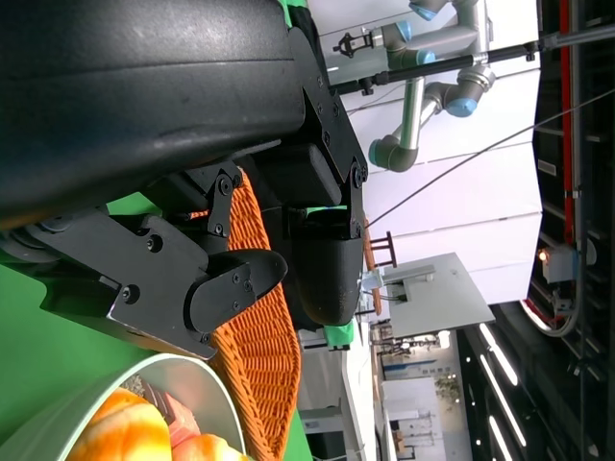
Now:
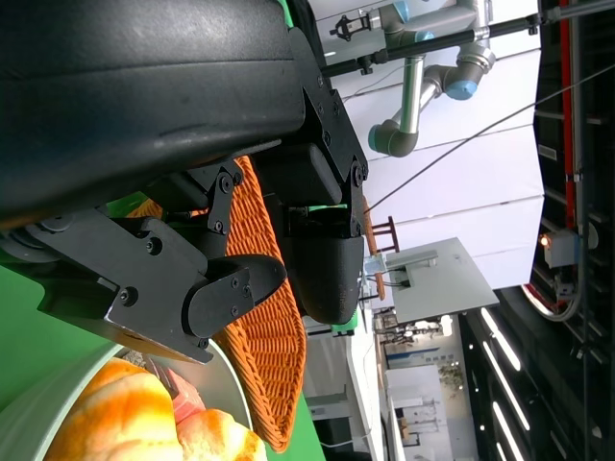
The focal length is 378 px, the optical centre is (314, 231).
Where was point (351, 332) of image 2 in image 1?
[347, 347]
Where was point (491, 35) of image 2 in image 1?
[490, 60]
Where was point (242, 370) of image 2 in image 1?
[237, 392]
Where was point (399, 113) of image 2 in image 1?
[399, 129]
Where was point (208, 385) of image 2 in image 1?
[203, 407]
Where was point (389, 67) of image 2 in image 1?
[390, 87]
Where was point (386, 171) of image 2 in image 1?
[386, 185]
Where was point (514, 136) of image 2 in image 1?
[514, 153]
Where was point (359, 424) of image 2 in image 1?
[353, 438]
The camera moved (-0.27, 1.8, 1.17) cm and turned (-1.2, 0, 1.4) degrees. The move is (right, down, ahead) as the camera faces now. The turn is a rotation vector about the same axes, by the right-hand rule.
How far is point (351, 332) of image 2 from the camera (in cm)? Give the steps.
Match in image 1: (347, 347)
Lens distortion: small
Without the rotation = (347, 347) rotated by (1.2, 0, -1.4) degrees = (350, 338)
Disparity in y = 338 - 332 = 6 px, too small to triangulate
Depth by eye ~ 102.1 cm
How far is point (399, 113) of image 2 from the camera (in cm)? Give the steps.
Match in image 1: (399, 129)
Lens distortion: small
Without the rotation = (399, 129) rotated by (1.2, 0, -1.4) degrees = (397, 118)
Disparity in y = 118 - 113 = 5 px, too small to triangulate
Depth by eye ~ 148.2 cm
